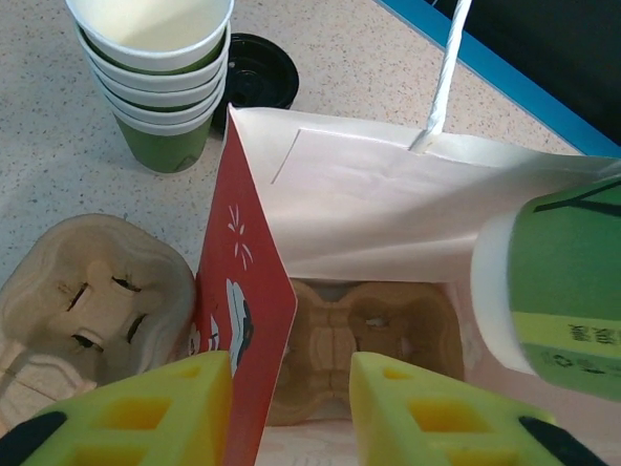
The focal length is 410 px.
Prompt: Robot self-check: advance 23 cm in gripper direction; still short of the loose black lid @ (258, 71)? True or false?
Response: true

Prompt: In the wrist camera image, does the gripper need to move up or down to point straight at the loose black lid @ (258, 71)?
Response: up

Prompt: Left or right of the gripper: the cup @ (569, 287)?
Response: right

